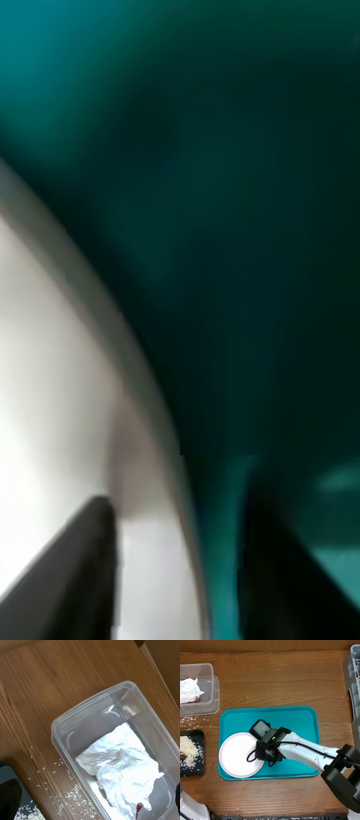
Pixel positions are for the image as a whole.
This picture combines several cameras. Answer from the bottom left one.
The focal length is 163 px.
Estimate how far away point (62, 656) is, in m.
0.415
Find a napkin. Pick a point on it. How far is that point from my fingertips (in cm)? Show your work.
Where the fingertips would meet: pixel (98, 788), depth ≈ 9.5 cm
Napkin: pixel (121, 764), depth ≈ 33.4 cm
Forward = object depth − fingertip depth = 33.4 − 9.5 = 23.9 cm
Right of the fingertips ≈ 4.6 cm
Down from the fingertips ≈ 3.6 cm
Straight-line distance = √(forward² + right² + down²) = √(23.9² + 4.6² + 3.6²) = 24.6 cm
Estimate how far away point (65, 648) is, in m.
0.422
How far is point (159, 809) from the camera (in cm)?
38.6
